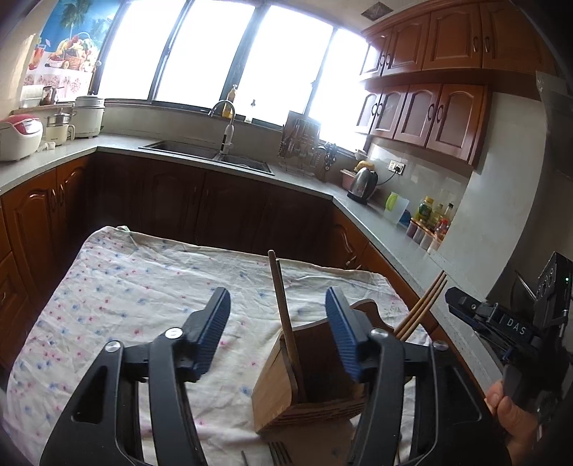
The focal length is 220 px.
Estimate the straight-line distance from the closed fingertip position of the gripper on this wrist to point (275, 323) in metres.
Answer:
0.261

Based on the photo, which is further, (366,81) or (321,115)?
(321,115)

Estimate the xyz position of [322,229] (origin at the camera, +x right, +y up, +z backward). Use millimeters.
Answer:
(273, 31, -1269)

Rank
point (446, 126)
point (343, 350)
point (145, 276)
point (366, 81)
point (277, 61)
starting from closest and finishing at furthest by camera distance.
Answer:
point (343, 350), point (145, 276), point (446, 126), point (366, 81), point (277, 61)

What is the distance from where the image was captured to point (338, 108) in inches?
65.17

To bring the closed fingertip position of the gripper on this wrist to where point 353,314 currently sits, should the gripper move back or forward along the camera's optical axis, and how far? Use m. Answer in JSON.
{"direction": "back", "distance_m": 0.040}

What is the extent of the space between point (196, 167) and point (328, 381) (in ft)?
3.569

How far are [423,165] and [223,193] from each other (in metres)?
1.276

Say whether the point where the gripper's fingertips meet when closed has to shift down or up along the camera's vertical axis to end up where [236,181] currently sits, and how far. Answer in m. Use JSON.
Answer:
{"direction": "up", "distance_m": 0.310}

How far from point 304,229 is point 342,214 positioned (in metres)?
0.275

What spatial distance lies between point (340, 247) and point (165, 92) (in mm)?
1796

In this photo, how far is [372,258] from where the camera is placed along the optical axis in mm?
802

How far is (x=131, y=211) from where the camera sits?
1090mm

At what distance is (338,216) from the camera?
1.117 m

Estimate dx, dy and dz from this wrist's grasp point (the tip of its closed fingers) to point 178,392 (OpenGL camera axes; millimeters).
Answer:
(-29, -12, 81)

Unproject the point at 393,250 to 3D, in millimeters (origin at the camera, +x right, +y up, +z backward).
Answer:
(434, -57, -730)

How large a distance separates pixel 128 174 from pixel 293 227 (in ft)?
3.276

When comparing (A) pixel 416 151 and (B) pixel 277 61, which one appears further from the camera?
(B) pixel 277 61

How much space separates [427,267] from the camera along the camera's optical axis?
2.305 ft

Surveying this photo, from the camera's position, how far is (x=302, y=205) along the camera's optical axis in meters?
1.218

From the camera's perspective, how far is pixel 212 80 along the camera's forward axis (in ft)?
4.675

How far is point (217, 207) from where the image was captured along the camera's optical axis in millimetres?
1169

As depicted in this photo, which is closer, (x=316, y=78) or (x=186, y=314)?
(x=186, y=314)

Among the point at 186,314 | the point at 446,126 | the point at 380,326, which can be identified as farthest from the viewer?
the point at 446,126

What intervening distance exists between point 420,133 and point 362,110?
2.489 feet

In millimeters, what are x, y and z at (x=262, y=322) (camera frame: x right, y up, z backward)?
(-23, -148, -357)

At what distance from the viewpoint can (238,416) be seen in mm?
200
